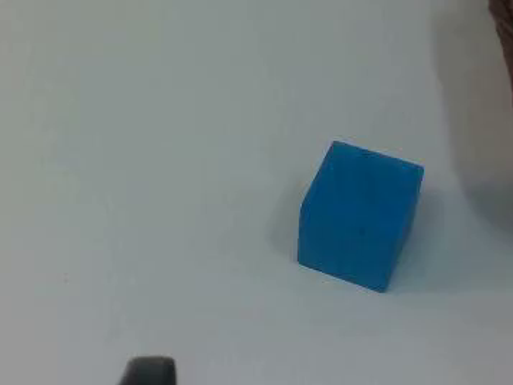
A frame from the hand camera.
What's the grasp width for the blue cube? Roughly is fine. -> 2 in.
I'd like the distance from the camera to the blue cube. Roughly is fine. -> 17 in.
